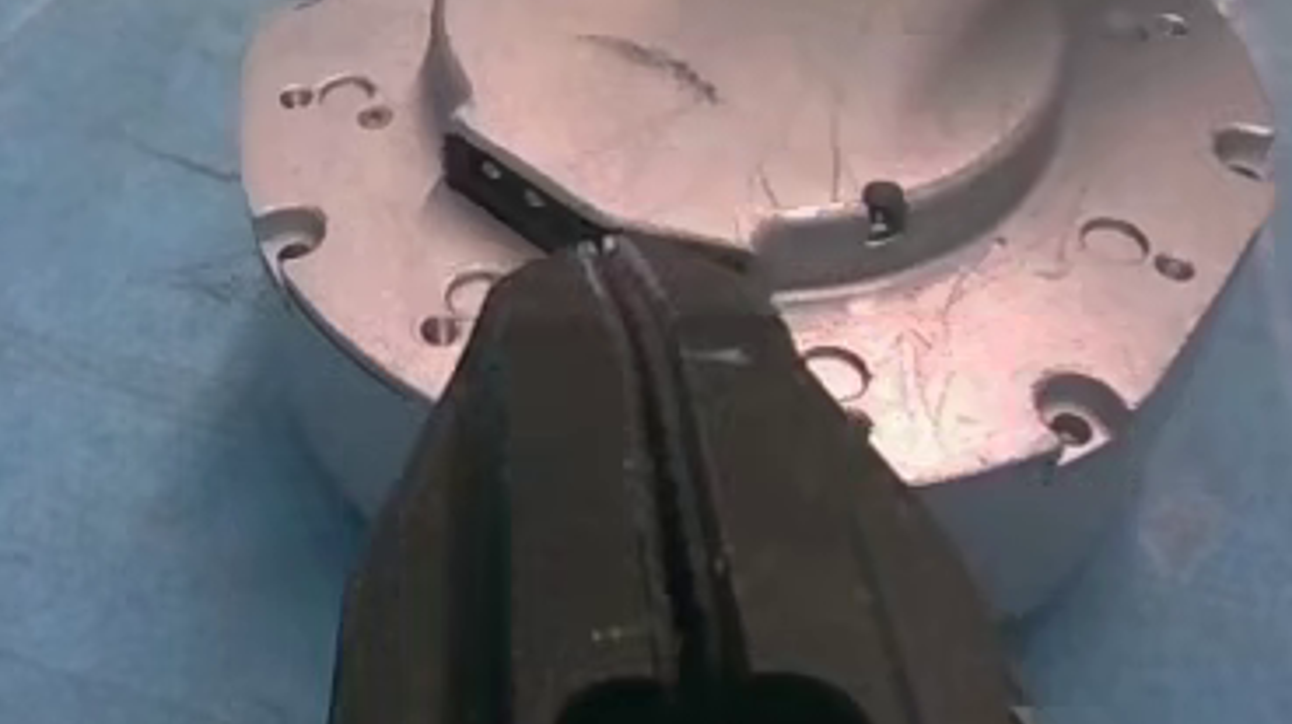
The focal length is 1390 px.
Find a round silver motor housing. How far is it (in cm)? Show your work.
Location: (856, 61)
Endpoints: (242, 106), (1234, 269)
Apparent size = √((1234 − 242)² + (269 − 106)²) = 1005 px
True size ≈ 8.9 cm
Distance from the camera = focal length × true size ÷ apparent size = 1390 × 8.9 ÷ 1005 = 12.3 cm
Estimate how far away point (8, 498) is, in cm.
13.9
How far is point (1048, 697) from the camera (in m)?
0.124
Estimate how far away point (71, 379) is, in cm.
15.2
